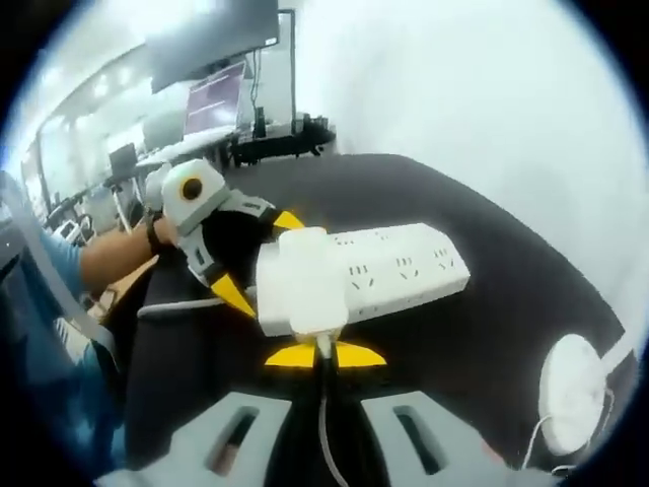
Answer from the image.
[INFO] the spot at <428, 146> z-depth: 59.6 cm
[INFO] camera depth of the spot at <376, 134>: 86.4 cm
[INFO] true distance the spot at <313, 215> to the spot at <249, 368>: 23.9 cm
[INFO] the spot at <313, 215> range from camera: 32.6 cm
